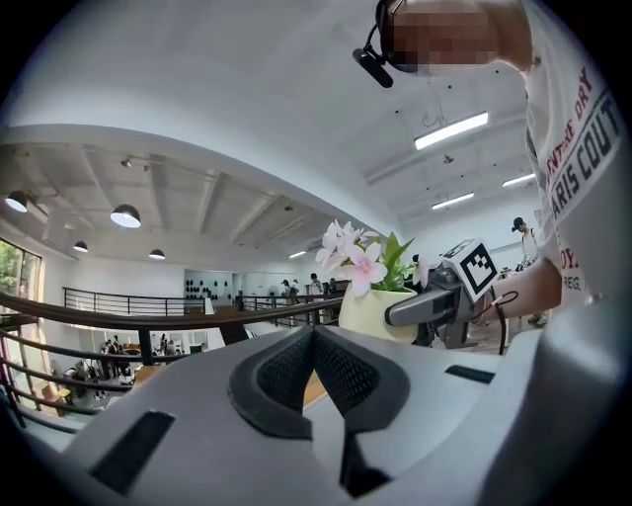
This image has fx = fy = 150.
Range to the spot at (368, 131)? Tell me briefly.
I'd say 2.15 meters.
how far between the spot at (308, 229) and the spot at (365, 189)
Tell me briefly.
Estimated: 2.98 meters.
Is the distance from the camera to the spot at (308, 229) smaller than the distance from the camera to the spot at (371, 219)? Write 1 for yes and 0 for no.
0
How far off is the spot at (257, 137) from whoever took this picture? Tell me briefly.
1.22 meters from the camera.
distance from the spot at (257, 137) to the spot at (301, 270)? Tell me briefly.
Roughly 5.54 meters in a straight line.
